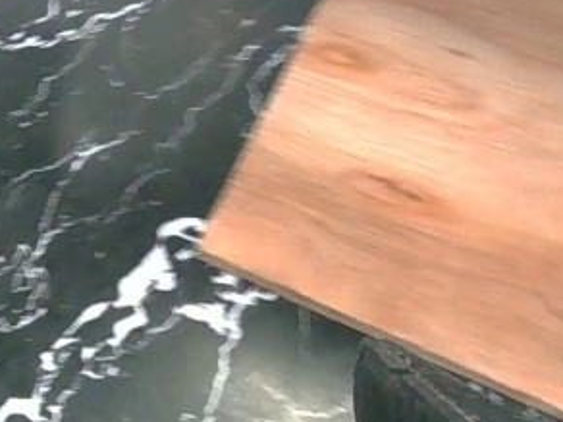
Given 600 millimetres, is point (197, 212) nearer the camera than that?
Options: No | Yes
Yes
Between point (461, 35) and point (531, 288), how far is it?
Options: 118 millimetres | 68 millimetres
118 millimetres
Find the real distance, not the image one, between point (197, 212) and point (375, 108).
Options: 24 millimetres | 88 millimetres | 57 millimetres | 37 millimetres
88 millimetres
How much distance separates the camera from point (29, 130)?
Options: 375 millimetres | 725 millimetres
375 millimetres
